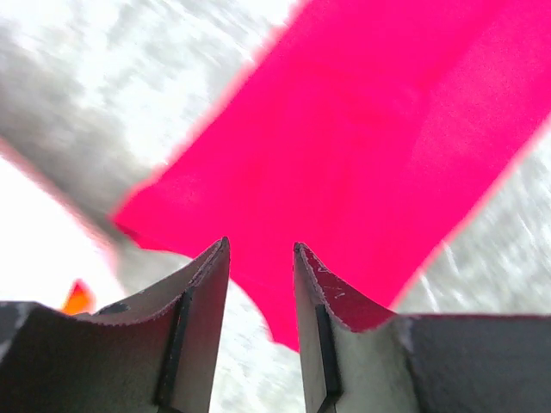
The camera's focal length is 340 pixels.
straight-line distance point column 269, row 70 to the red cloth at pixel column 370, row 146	10 centimeters
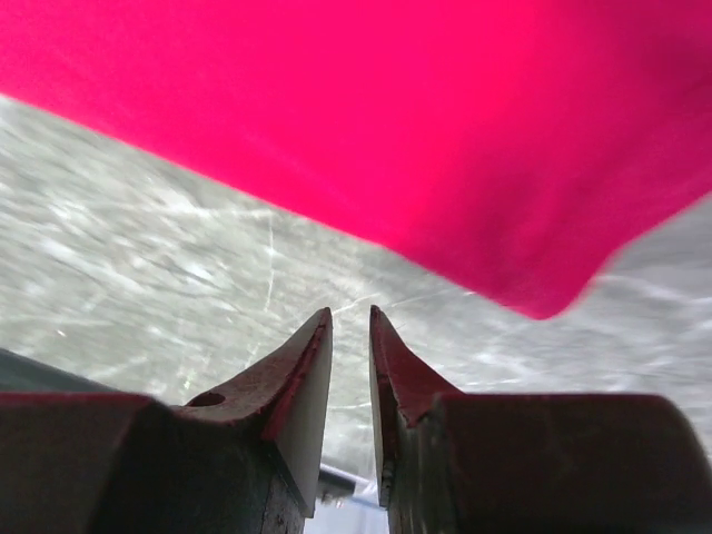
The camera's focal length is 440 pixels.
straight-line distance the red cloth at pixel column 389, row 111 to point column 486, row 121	3 centimeters
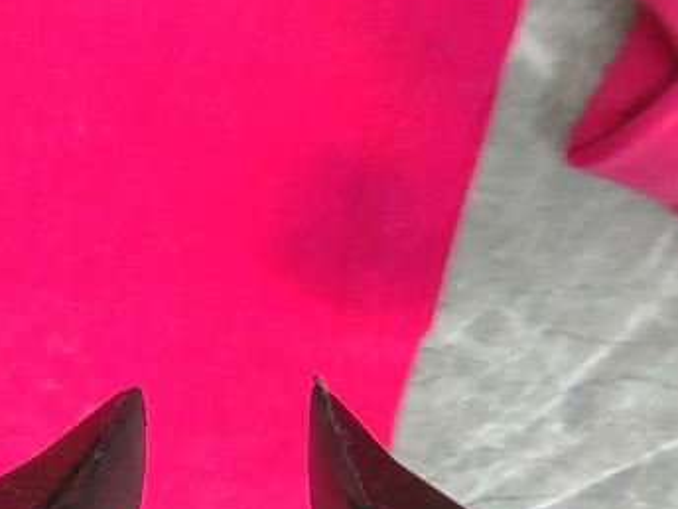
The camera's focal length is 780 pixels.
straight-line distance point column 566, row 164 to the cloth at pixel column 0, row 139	14 centimeters
